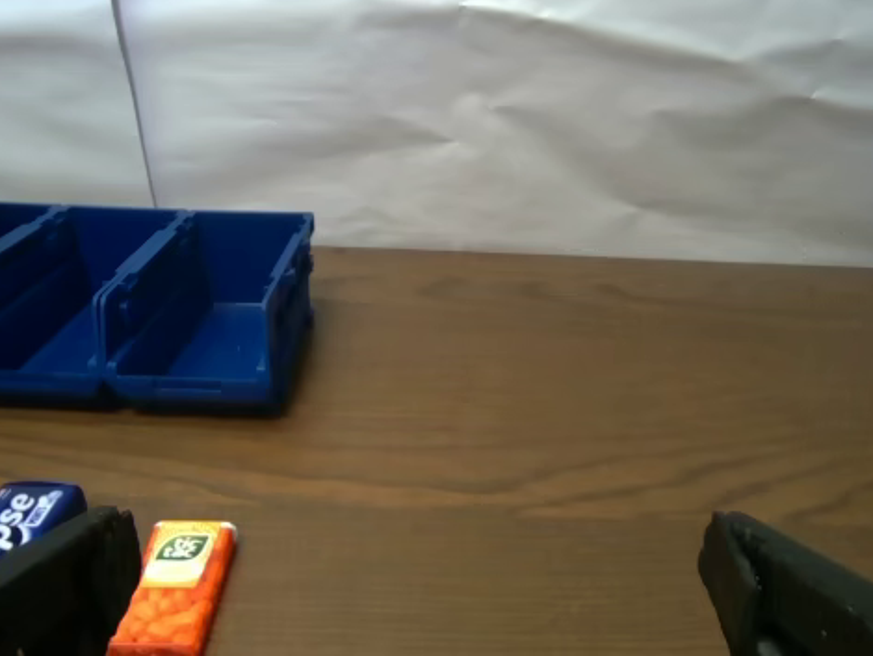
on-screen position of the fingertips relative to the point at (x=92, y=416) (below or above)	Below
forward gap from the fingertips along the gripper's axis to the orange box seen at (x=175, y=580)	10.2 centimetres
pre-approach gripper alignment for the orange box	Left: 11.0 centimetres, then down: 14.5 centimetres
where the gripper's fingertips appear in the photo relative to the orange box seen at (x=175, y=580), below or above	Above
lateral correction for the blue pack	Left
